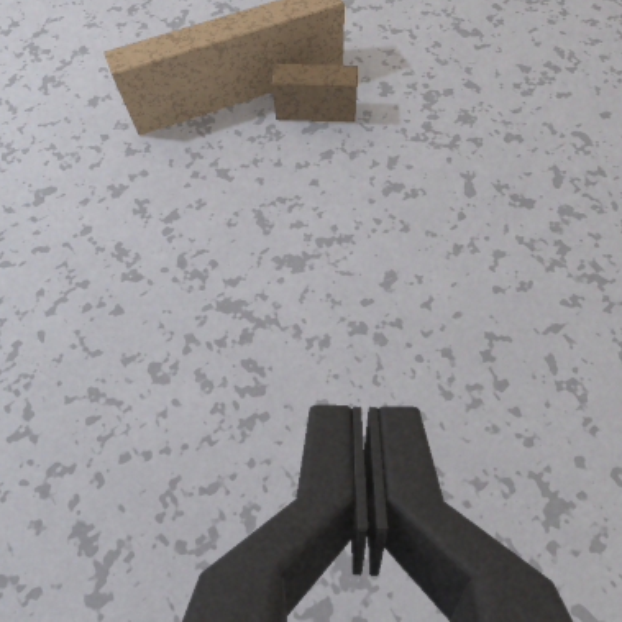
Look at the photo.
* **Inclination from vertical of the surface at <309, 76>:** 87°
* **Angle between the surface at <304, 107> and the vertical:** 0°
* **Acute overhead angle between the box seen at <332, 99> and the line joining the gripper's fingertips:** 2°
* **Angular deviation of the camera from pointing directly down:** 26°
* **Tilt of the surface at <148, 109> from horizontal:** 90°
